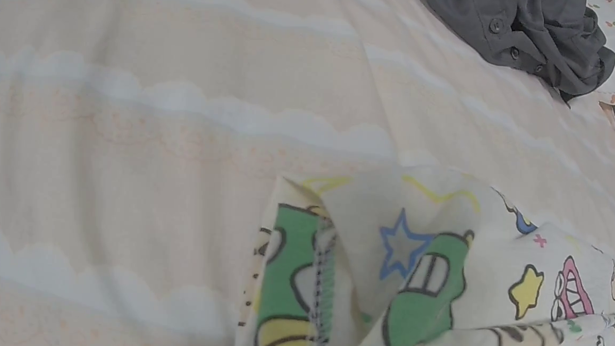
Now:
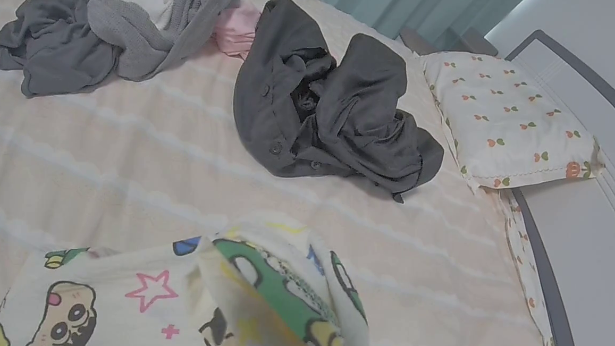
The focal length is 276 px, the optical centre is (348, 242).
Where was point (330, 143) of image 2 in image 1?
[537, 30]
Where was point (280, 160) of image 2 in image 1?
[501, 41]
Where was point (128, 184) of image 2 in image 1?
[357, 40]
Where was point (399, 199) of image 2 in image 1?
[570, 104]
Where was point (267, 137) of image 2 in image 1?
[487, 12]
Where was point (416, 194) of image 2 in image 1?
[579, 101]
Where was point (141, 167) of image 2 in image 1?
[360, 23]
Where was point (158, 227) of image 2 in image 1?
[431, 100]
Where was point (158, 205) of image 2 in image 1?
[410, 72]
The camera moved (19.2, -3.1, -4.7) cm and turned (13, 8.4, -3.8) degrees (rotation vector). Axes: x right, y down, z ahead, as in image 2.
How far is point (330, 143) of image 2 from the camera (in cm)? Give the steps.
Same point in image 1: (537, 30)
Lens distortion: too large to triangulate
Depth ≈ 31.9 cm
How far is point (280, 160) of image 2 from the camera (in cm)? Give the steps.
Same point in image 1: (501, 41)
Lens distortion: too large to triangulate
Depth ≈ 29.9 cm
